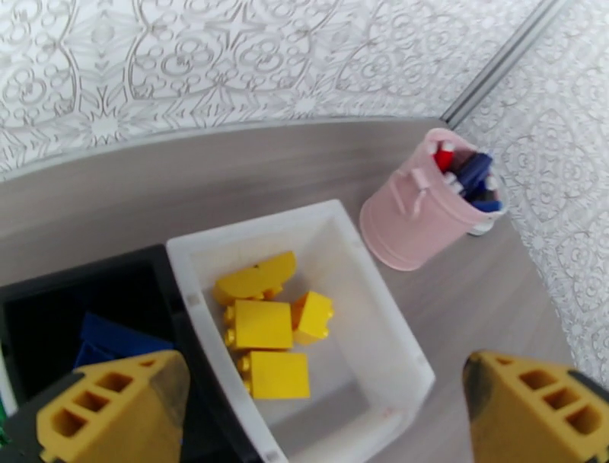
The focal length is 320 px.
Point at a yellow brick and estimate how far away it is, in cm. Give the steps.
Position in the image: (311, 311)
Edges: (311, 291), (314, 342)
Apparent size = √((314 - 311)² + (342 - 291)²) = 51 px
Actual size ≈ 3.7 cm
Distance = focal length × actual size / apparent size = 320 × 3.7 / 51 = 23.2 cm
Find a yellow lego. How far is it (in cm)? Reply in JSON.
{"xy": [273, 375], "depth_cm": 18.4}
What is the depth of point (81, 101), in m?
0.206
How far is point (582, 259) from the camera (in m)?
0.424
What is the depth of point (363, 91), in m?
0.412
